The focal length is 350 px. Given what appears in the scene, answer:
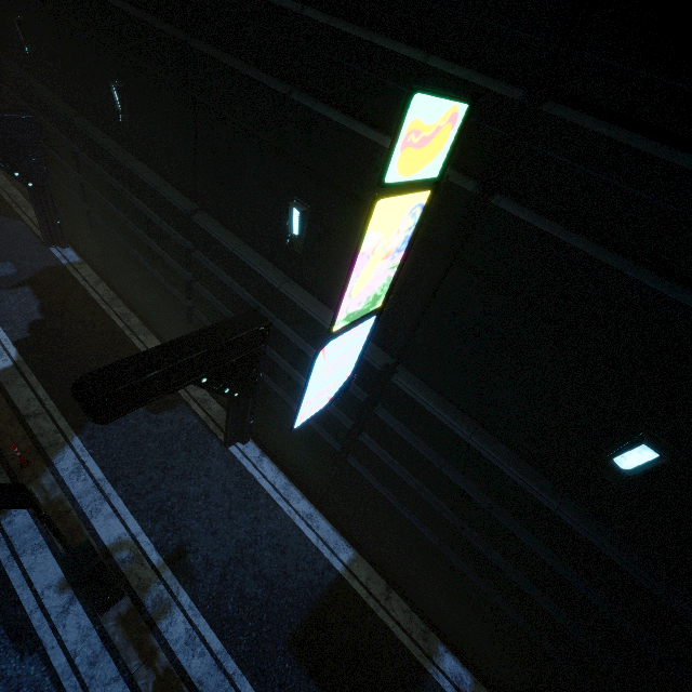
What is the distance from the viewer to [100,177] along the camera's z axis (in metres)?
10.3

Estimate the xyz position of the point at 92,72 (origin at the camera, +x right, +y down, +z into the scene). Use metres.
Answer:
(-6.35, -6.84, 8.67)

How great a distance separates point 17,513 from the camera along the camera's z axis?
7.98 metres

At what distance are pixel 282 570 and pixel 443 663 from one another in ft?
14.3

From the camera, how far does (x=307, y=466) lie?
9.62 m

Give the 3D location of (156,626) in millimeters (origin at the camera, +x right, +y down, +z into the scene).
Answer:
(-3998, 5911, 7289)

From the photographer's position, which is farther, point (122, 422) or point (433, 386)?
point (122, 422)

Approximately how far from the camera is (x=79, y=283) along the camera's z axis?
13.5 m

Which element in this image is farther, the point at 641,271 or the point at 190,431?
the point at 190,431

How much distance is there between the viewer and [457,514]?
632 cm

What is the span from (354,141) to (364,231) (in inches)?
83.6

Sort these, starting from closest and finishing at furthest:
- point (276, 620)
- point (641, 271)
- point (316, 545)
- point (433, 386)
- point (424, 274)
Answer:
point (641, 271), point (424, 274), point (433, 386), point (276, 620), point (316, 545)

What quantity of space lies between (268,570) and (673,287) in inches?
373

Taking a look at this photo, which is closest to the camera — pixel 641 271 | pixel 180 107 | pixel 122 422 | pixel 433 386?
pixel 641 271

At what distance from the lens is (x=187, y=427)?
10570 millimetres

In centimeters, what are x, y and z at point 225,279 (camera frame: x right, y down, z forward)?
(-287, -158, 823)

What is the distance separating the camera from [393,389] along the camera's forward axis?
6.12 meters

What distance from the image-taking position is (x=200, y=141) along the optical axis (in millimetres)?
7098

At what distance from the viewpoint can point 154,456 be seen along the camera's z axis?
9.69 meters

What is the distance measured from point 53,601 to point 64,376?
6157 mm

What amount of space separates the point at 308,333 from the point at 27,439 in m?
8.34

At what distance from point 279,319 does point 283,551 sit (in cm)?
602

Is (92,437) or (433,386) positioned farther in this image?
(92,437)
